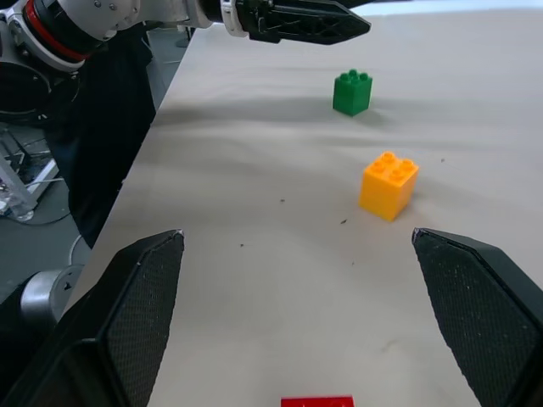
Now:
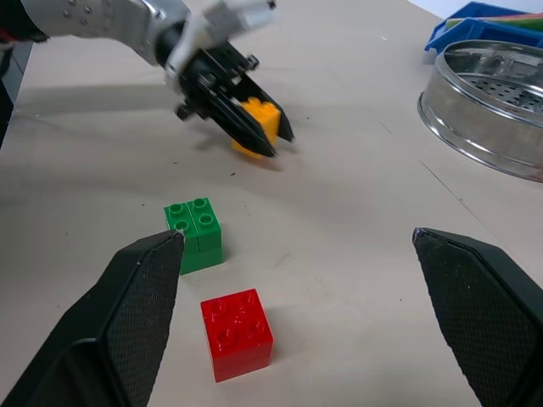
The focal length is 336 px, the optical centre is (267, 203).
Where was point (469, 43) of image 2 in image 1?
out of view
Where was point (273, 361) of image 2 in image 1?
out of view
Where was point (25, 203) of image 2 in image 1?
[137, 223]
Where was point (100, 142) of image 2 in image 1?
[214, 167]
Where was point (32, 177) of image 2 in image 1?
[149, 197]
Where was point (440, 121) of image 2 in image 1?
out of view
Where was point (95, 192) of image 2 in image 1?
[199, 221]
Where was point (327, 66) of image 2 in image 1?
[475, 99]
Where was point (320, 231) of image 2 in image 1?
hidden
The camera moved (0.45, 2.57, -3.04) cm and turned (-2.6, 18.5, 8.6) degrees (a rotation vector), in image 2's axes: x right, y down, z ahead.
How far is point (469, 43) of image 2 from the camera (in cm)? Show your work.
In image 1: out of view, so can't triangulate
Depth ~ 43.7 cm
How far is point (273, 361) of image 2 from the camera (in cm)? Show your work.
In image 1: out of view, so can't triangulate
Depth ~ 18.3 cm
